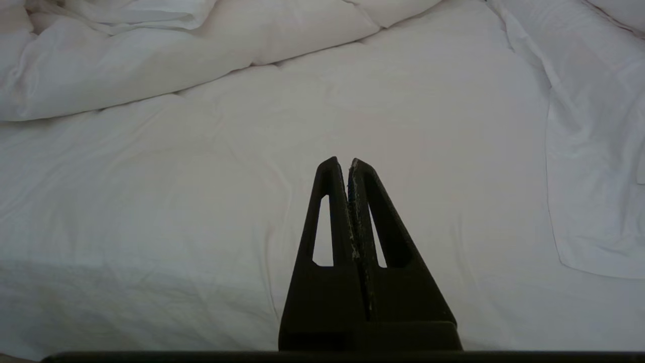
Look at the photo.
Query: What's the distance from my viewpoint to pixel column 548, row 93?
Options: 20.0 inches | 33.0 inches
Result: 20.0 inches
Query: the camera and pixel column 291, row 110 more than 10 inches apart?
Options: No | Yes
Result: Yes
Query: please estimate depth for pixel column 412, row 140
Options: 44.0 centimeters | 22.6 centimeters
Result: 44.0 centimeters
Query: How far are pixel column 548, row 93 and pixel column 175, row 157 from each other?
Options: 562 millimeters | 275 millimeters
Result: 562 millimeters
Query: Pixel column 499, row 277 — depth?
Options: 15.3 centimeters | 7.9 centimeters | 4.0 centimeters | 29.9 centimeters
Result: 29.9 centimeters
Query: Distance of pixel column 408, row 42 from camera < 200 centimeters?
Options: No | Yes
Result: Yes
